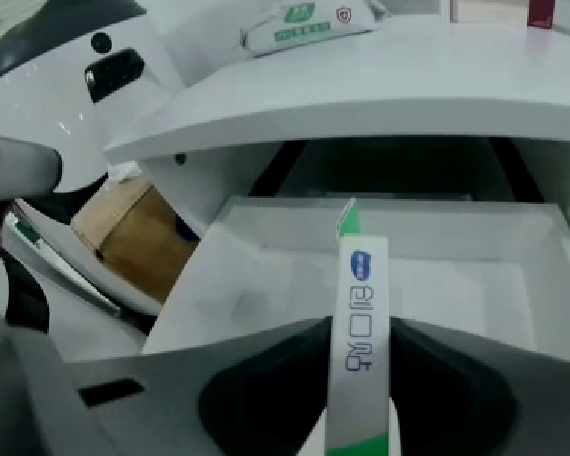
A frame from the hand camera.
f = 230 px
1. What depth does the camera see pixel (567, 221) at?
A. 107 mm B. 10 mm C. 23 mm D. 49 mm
A. 107 mm
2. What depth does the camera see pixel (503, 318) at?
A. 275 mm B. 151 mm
B. 151 mm
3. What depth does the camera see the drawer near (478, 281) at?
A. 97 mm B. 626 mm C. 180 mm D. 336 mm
C. 180 mm
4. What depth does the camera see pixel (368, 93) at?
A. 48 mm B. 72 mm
B. 72 mm
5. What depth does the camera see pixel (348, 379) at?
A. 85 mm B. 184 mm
A. 85 mm
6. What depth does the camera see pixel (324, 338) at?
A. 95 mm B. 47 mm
A. 95 mm
